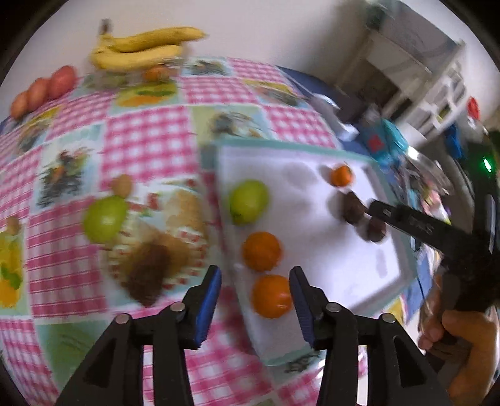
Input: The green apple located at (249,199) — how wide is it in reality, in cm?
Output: 3.6cm.
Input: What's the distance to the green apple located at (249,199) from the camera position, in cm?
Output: 16.4cm.
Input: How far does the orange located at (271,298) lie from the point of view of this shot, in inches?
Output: 5.5in.
